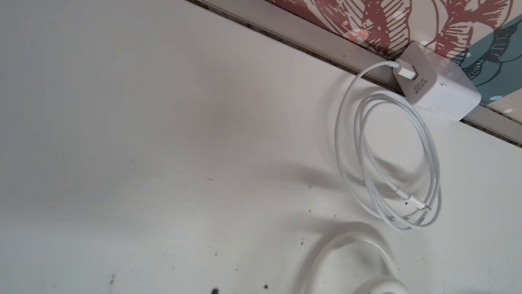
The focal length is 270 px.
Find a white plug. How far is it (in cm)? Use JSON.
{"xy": [439, 89], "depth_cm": 20.3}
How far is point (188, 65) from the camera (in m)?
0.16
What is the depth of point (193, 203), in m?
0.15
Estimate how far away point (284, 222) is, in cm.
16.6
